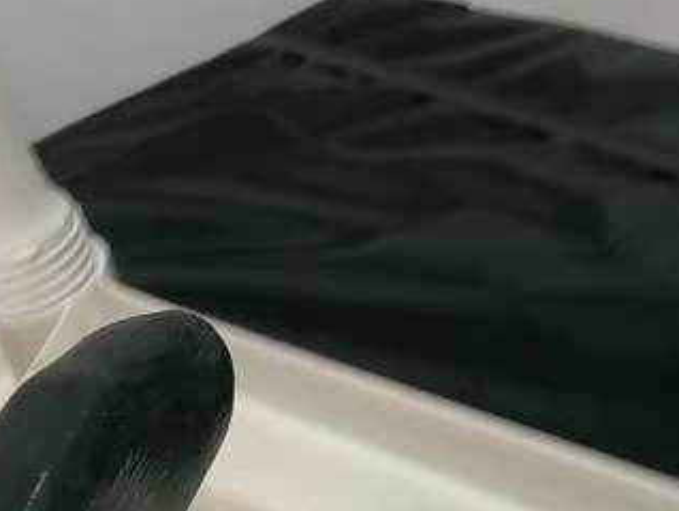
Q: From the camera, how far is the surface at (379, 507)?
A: Roughly 26.7 centimeters from the viewpoint.
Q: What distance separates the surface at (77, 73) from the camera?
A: It's roughly 50.7 centimeters from the lens.
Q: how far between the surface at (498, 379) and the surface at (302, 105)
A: Around 26.1 centimeters, point to point.
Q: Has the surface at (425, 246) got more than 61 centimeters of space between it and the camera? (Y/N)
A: N
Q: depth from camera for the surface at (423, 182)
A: About 43.2 centimeters.
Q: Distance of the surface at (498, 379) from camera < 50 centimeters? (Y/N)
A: Y
